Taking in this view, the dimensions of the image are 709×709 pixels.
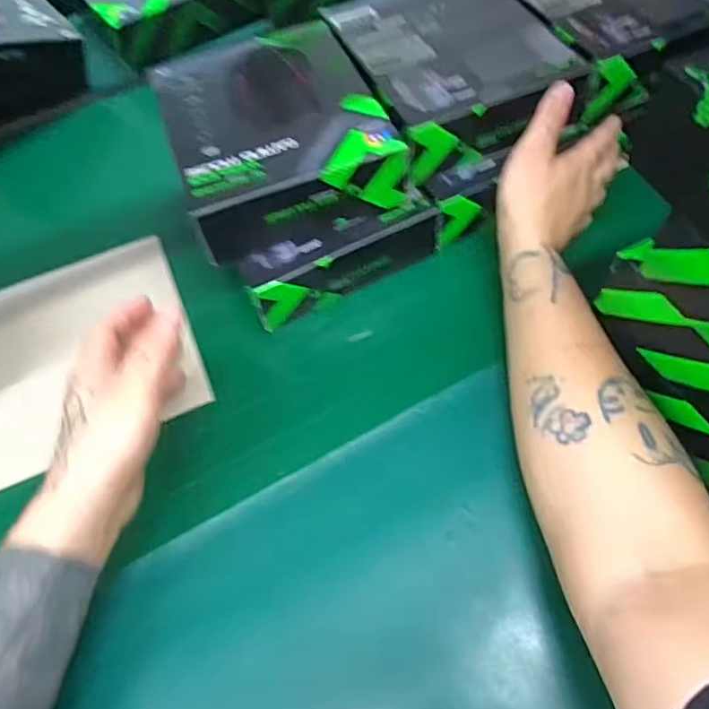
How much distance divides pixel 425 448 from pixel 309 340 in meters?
0.14

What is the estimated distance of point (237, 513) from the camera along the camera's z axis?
36.5cm

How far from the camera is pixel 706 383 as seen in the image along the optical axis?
0.30 m

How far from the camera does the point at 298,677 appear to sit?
13.31 inches

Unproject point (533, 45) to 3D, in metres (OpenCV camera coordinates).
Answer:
(0.142, -0.244, 0.434)

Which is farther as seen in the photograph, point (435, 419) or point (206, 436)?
point (206, 436)

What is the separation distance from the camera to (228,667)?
0.33 meters

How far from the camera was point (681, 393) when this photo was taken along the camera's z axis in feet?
1.08

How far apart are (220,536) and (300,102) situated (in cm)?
31.8

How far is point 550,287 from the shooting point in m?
0.37

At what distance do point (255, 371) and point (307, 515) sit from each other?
0.14 metres

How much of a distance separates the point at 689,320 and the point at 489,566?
0.19m

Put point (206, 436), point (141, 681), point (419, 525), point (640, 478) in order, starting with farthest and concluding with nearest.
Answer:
1. point (206, 436)
2. point (419, 525)
3. point (141, 681)
4. point (640, 478)

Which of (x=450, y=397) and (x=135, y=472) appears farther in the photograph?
(x=450, y=397)

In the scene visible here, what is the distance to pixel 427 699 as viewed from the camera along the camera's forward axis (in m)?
0.34

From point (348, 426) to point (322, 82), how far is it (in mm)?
277

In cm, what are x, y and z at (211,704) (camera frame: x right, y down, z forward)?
(-8.0, 19.6, 32.2)

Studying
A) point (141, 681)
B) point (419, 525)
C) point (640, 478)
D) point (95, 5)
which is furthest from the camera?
point (95, 5)

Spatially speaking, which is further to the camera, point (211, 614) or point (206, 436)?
point (206, 436)

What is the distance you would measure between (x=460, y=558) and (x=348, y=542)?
0.07m

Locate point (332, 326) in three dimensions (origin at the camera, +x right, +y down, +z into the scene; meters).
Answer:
(-0.018, -0.024, 0.473)

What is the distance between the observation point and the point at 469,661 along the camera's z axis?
1.123 ft

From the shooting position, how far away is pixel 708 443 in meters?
0.33
